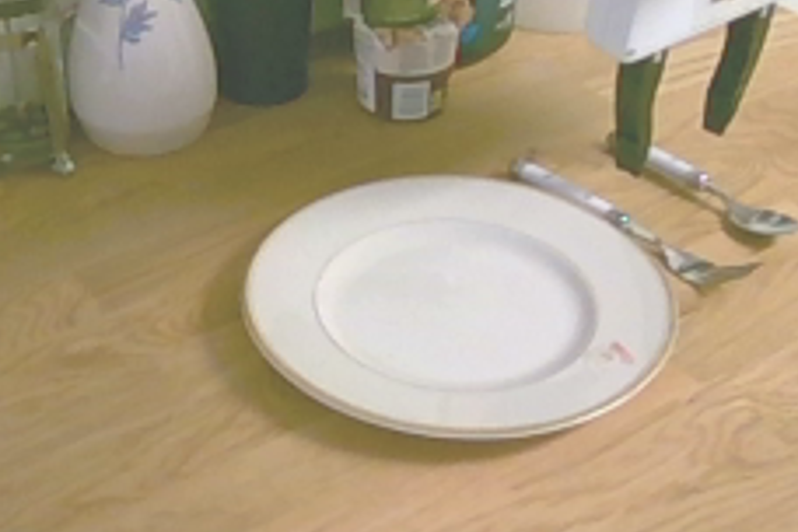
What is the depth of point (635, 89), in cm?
86.9
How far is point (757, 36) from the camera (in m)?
0.91
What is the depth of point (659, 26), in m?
0.82
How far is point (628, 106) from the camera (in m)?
0.88
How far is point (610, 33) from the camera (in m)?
0.81
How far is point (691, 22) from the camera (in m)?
0.84
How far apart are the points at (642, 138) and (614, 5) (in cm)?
11.4
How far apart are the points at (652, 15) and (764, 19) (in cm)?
13.6
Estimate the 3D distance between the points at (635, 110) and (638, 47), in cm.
6.7
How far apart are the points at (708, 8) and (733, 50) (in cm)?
8.3
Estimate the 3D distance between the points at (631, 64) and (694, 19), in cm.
4.6
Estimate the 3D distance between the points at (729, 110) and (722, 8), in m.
0.10
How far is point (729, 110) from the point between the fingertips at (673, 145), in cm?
4.6
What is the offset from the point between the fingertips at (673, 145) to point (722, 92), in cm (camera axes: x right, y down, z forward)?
3.4, -3.6, 0.1
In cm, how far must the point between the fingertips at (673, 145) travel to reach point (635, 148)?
5.3
